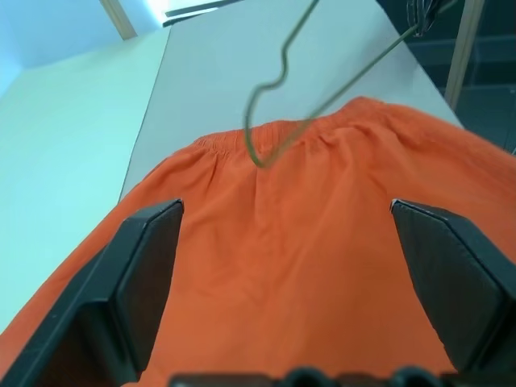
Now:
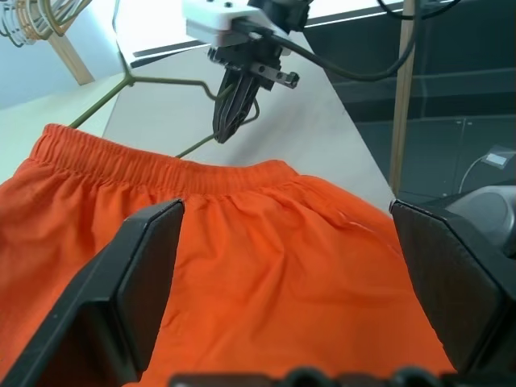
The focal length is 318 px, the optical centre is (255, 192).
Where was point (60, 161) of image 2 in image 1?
moved
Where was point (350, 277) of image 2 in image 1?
hidden
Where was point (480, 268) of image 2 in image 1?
on the gripper
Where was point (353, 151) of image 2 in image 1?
[419, 97]
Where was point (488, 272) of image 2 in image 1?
on the gripper
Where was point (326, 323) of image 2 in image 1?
[400, 255]
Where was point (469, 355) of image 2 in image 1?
on the gripper
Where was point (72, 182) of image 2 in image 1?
moved
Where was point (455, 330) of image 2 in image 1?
on the gripper
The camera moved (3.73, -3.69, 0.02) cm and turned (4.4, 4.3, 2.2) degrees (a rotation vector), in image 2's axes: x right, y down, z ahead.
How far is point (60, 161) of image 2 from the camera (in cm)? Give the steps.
Same point in image 1: it moved, so can't triangulate
Estimated depth ≈ 21.6 cm
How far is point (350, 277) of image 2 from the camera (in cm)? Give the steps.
Same point in image 1: hidden, so can't triangulate
Estimated depth ≈ 24.1 cm
